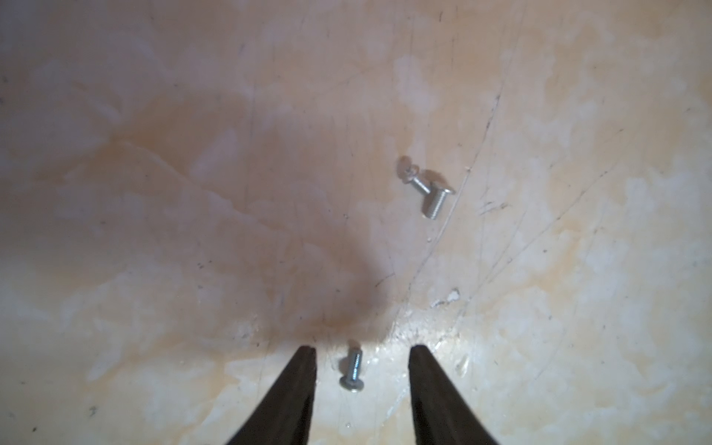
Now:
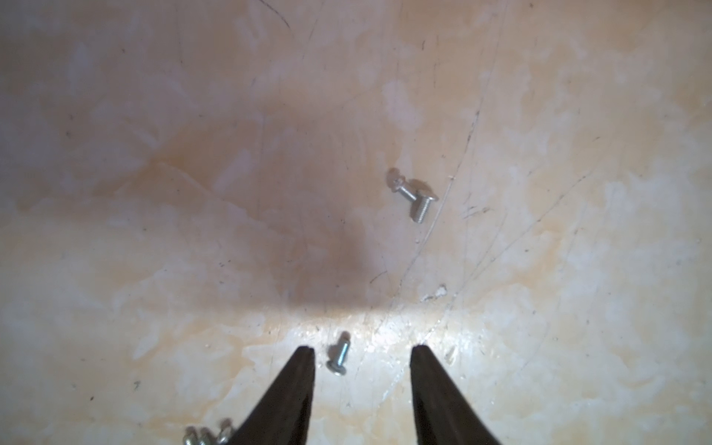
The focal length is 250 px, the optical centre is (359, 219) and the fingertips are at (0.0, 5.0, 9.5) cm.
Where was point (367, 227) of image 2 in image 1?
[373, 223]
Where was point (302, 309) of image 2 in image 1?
[297, 317]
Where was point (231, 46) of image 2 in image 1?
[215, 2]
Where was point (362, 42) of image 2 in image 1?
[372, 8]
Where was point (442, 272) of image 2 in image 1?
[455, 274]
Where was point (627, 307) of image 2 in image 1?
[643, 311]
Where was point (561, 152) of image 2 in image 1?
[583, 144]
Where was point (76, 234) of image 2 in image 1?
[13, 228]
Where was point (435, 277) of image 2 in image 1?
[447, 280]
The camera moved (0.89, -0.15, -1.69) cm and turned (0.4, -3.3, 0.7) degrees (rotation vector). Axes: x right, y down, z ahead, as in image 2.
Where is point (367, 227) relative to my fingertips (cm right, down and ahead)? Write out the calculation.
In image 1: (373, 223)
Lens distortion: small
Without the rotation = (373, 223) rotated by (-0.4, 3.3, -0.7) degrees = (388, 225)
Shift in x = 388 − 367 = 21 px
Pixels from centre = 388 − 359 = 29 px
Depth = (focal length × move right − pixels from centre × move ahead) / shift = (250 × 0.89 − 29 × (-1.69)) / 21 = (222.5 − (-49.01)) / 21 = 271.51 / 21 = 12.9 cm
Right of the camera = (x − centre x) × depth / focal length = (367 − 359) × 12.9 / 250 = 0.4 cm
Down from the camera = (y − centre y) × depth / focal length = (227 − 219) × 12.9 / 250 = 0.4 cm
From the fingertips = (right, down, depth) − fingertips = (0.4, 0.4, 12.9) − (0.0, 5.0, 9.5) = (0.4, -4.6, 3.4) cm
Between the fingers? no
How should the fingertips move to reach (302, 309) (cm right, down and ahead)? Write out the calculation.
In image 1: (297, 317)
Lens distortion: small
Without the rotation = (297, 317) rotated by (-0.4, 3.3, -0.7) degrees = (313, 318)
Shift in x = 313 − 302 = 11 px
Pixels from centre = 313 − 359 = -46 px
Depth = (focal length × move right − pixels from centre × move ahead) / shift = (250 × 0.89 − (-46) × (-1.69)) / 11 = (222.5 − 77.74) / 11 = 144.76 / 11 = 13.2 cm
Right of the camera ≈ -3.0 cm
Down from the camera ≈ 4.4 cm
From the fingertips = (right, down, depth) − fingertips = (-3.0, 4.4, 13.2) − (0.0, 5.0, 9.5) = (-3.0, -0.6, 3.7) cm
Between the fingers? no
